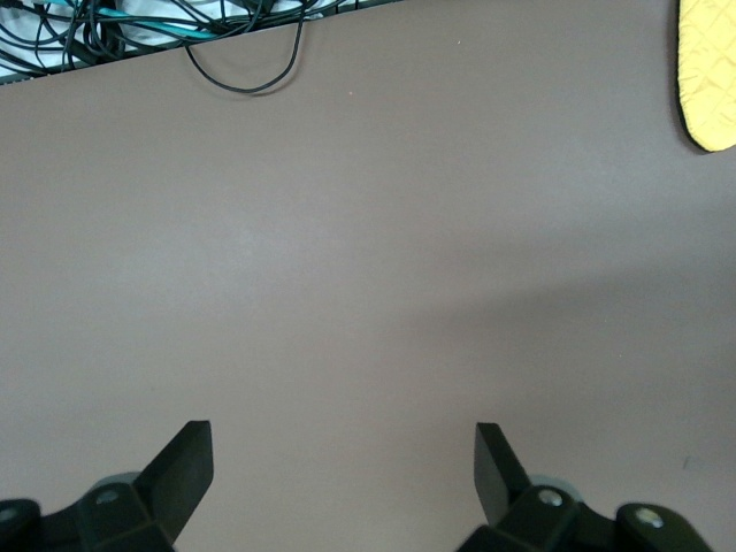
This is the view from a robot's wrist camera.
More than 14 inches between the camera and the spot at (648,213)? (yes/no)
yes
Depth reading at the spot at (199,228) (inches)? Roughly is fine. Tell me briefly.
About 24 inches from the camera.
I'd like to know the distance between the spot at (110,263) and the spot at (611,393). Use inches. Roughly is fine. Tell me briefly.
Close to 28 inches.
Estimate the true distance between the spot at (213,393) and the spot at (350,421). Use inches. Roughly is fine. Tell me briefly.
Close to 8 inches.
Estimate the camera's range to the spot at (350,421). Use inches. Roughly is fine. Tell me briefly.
Somewhere near 25 inches.
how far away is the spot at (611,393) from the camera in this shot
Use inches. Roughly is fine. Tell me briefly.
Roughly 24 inches from the viewpoint.
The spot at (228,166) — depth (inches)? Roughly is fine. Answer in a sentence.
I'd estimate 24 inches.
